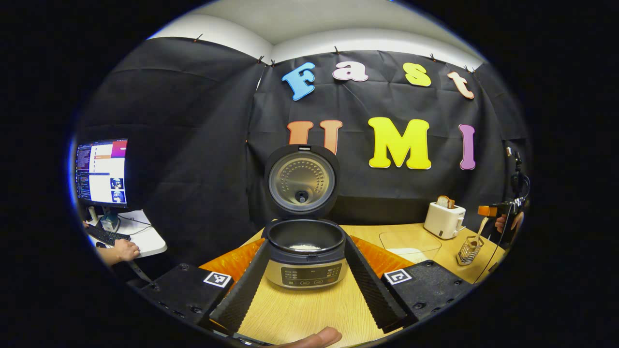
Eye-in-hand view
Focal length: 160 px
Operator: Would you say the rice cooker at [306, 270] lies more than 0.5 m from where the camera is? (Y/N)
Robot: N
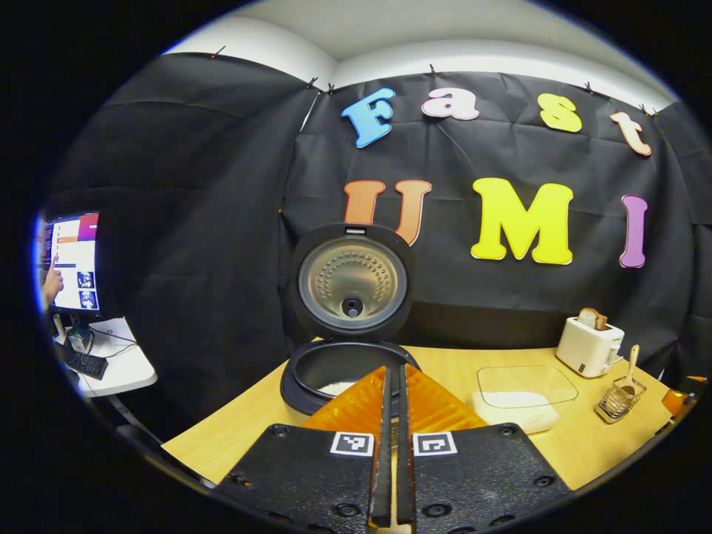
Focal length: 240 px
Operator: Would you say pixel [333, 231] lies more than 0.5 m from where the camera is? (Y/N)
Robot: N
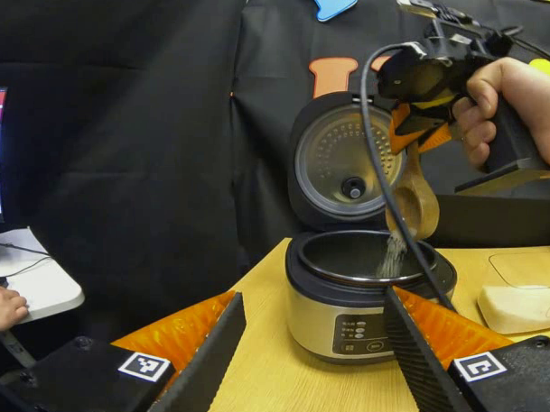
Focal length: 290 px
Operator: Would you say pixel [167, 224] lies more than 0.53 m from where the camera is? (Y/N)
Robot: Y
